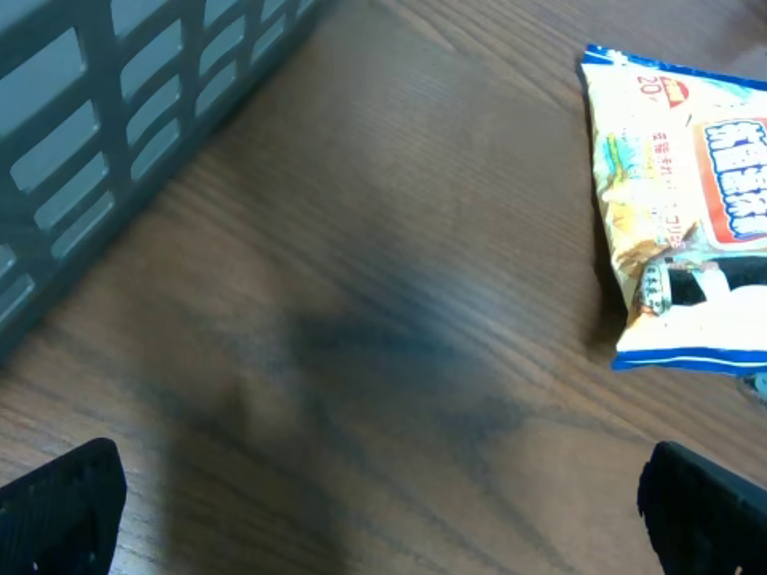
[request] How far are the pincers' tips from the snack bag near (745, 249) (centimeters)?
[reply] approx. 21.9 centimeters
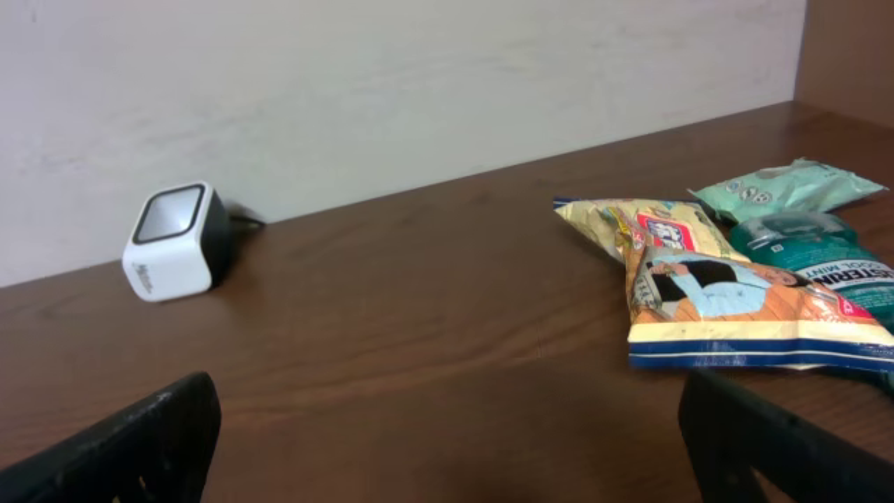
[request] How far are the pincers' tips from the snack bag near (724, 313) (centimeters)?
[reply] approx. 20.2 centimeters
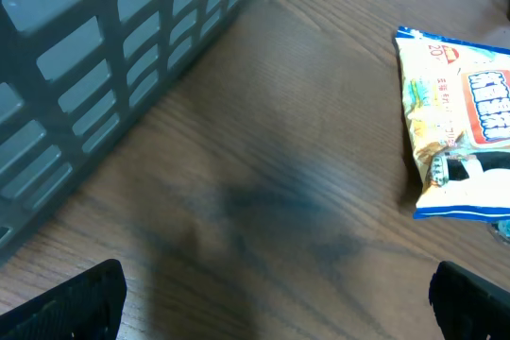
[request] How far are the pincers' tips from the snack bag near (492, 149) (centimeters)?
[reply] approx. 21.3 centimeters
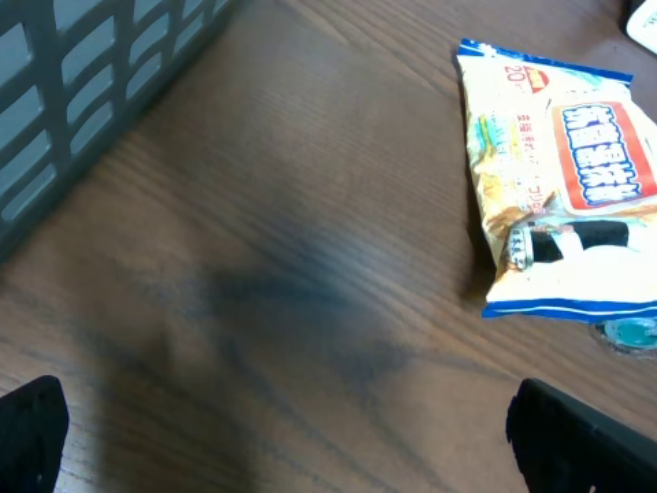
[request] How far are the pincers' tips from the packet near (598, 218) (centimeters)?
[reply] approx. 21.9 centimeters
